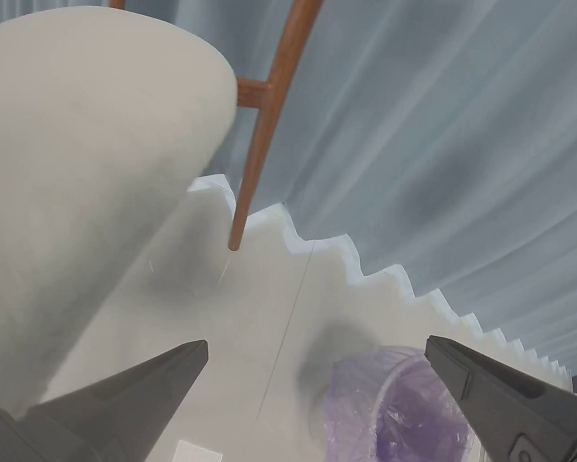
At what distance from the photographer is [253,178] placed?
418 mm

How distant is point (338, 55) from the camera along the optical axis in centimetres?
32.4

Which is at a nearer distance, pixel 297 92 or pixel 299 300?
pixel 297 92

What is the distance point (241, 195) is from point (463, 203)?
0.44m

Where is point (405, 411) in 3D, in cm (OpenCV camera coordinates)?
(21.6, 34.9, 34.5)

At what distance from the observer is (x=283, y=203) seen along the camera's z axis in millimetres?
711

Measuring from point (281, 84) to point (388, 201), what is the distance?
0.41 m

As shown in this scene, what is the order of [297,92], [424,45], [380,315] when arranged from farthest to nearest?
1. [380,315]
2. [297,92]
3. [424,45]

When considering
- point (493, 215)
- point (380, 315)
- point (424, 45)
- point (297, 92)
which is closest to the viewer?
point (424, 45)

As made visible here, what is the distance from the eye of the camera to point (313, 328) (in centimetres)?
54.6

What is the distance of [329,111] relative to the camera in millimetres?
428

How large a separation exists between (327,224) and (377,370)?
14.86 inches

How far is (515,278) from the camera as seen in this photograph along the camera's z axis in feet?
1.59

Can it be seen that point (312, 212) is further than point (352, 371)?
Yes

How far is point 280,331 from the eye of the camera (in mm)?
516

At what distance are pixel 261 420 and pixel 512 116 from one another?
0.75 meters

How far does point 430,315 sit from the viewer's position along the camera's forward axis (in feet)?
2.27

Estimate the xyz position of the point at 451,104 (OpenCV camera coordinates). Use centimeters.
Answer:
(28.4, -22.7, 32.3)

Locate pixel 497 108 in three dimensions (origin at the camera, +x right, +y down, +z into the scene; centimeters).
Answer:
(37.3, -22.5, 29.4)

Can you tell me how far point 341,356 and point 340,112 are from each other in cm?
55.2

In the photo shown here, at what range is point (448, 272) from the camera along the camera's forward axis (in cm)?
56.7

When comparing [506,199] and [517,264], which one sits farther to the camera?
[517,264]

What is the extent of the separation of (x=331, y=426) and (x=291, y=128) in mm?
524
